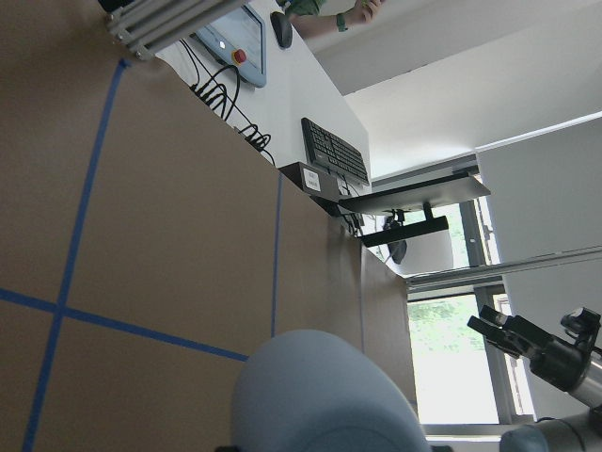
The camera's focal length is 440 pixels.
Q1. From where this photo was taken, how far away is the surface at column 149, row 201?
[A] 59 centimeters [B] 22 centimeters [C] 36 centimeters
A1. [A] 59 centimeters

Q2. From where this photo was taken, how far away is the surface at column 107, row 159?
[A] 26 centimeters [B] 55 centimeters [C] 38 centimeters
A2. [B] 55 centimeters

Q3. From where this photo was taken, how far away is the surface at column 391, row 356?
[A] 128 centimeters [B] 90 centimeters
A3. [A] 128 centimeters

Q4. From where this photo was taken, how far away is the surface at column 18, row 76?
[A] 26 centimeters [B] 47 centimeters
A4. [B] 47 centimeters

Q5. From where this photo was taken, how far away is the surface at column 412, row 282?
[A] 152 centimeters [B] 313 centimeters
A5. [A] 152 centimeters

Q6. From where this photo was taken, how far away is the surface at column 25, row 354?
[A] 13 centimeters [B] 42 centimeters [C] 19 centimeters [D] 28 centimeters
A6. [B] 42 centimeters

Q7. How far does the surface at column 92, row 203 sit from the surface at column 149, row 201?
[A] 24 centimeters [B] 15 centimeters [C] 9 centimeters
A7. [C] 9 centimeters

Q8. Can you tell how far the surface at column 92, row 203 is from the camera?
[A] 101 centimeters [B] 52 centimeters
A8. [B] 52 centimeters

